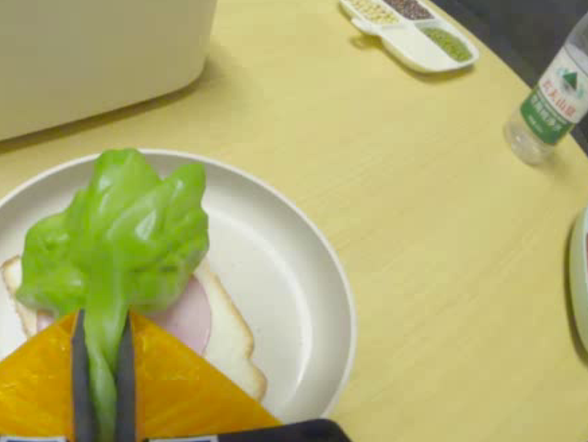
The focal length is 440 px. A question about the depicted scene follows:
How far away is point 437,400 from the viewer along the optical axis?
0.813 feet

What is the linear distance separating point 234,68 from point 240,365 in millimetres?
253

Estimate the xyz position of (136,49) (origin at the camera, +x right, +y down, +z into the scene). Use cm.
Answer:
(-8.5, -11.3, 22.2)

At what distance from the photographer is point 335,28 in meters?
0.411

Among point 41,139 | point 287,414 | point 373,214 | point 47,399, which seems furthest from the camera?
point 373,214

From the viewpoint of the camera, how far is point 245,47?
0.347 meters

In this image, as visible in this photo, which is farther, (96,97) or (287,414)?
(96,97)

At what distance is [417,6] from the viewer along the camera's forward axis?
18.97 inches

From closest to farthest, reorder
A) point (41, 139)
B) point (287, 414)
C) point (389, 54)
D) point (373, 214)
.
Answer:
point (287, 414) → point (41, 139) → point (373, 214) → point (389, 54)

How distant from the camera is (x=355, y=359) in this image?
0.244 meters

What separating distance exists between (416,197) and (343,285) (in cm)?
13.0

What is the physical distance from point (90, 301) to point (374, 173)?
0.768ft

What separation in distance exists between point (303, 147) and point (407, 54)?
18.9cm

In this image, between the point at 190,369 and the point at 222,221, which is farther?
the point at 222,221

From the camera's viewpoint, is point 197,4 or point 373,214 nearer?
point 197,4

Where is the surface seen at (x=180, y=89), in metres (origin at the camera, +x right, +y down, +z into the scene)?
(-0.078, -0.108, 0.297)

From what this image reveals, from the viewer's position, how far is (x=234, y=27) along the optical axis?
0.359 m

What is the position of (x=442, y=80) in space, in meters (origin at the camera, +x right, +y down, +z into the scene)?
(0.166, -0.152, 0.425)

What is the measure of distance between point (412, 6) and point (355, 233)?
36.8 cm

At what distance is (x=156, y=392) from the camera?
0.324 ft

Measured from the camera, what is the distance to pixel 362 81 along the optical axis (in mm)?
375

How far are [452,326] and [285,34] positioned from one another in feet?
1.026

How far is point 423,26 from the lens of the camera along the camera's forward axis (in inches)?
17.92
